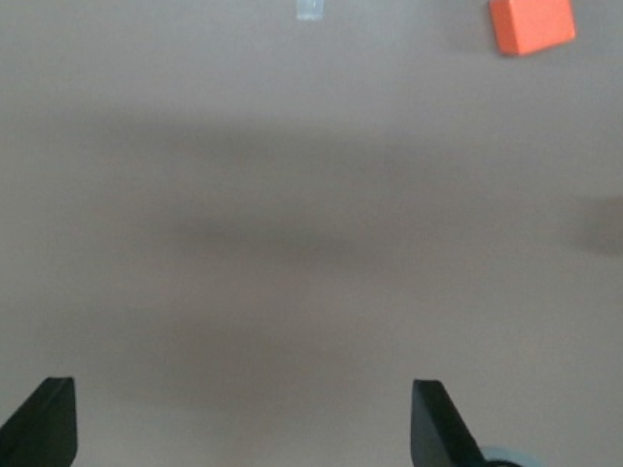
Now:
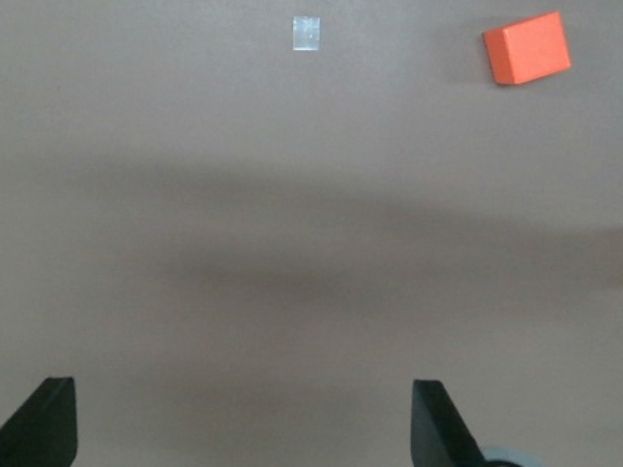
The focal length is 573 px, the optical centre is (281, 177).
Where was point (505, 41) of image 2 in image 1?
[511, 11]
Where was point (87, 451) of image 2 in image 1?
[97, 409]
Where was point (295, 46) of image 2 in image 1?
[299, 14]
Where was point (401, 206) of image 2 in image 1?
[403, 175]
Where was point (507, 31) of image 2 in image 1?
[512, 0]
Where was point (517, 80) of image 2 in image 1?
[522, 50]
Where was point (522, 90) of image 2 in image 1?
[526, 60]
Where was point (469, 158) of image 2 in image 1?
[471, 127]
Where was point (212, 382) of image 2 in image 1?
[217, 344]
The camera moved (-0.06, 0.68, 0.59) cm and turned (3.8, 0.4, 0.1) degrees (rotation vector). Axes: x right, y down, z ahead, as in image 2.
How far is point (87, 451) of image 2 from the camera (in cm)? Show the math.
Match in image 1: (97, 409)
Lens distortion: small
Without the rotation = (97, 409) rotated by (-3.8, -0.4, -0.1) degrees = (87, 455)
Shift in y = 455 − 451 = 4 px, too small to triangulate
Depth ≈ 59.8 cm
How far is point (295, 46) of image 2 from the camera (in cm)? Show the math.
Match in image 1: (299, 14)
Lens distortion: small
Without the rotation = (299, 14) rotated by (-3.8, -0.4, -0.1) degrees = (294, 54)
Shift in y = 54 − 46 = 8 px, too small to triangulate
Depth ≈ 52.6 cm
